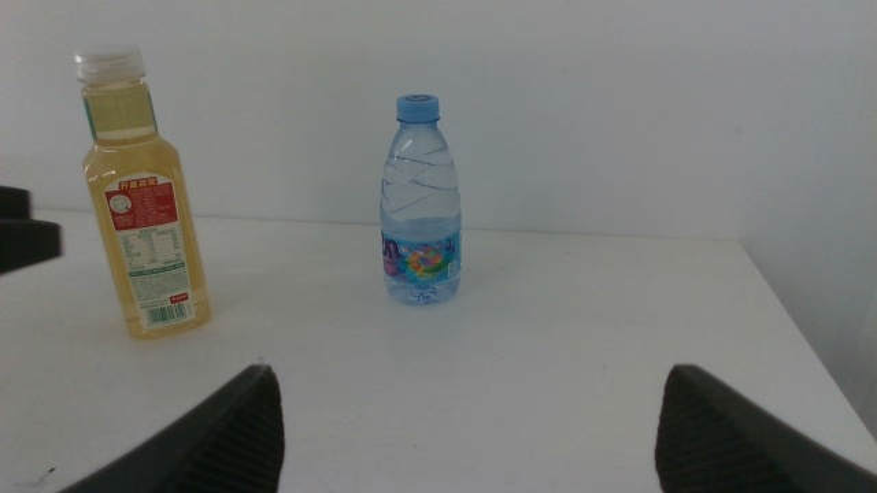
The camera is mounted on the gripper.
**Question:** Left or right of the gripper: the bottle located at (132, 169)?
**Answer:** left

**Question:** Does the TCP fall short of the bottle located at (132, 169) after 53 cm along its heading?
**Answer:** no

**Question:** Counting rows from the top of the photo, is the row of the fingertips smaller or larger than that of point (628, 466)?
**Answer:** smaller

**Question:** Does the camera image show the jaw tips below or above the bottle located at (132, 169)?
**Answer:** below

